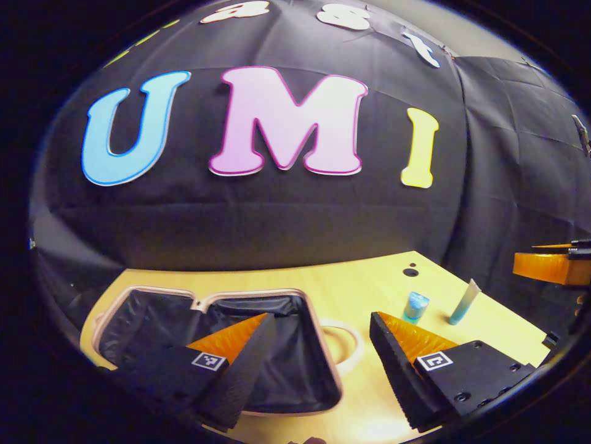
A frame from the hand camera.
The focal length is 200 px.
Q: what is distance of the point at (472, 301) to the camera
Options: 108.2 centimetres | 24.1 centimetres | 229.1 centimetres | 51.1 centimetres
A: 24.1 centimetres
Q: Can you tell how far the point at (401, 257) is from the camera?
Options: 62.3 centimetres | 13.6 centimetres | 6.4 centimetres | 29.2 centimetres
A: 62.3 centimetres
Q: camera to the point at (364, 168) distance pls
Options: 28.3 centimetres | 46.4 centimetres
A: 46.4 centimetres
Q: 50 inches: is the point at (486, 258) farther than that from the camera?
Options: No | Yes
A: No
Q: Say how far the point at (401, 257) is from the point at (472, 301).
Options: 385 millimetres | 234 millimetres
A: 385 millimetres
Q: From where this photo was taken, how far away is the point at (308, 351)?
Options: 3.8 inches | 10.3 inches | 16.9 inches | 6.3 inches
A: 10.3 inches
